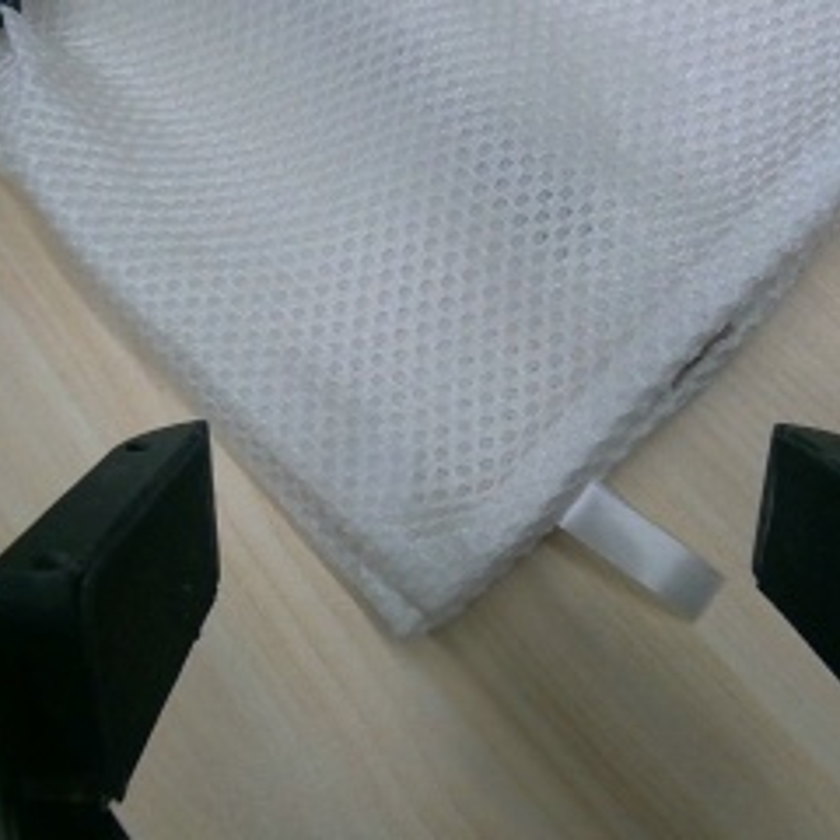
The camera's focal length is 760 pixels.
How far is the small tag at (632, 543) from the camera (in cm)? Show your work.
Real size ≈ 3.0 cm
Edge pixels: (575, 500), (709, 601)
Size in the image = √((709 - 575)² + (601 - 500)²) = 168 px
Distance = focal length · real size / size in the image = 760 · 3.0 / 168 = 13.6 cm
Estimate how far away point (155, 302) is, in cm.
16.5
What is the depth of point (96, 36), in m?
0.179
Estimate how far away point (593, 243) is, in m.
0.152
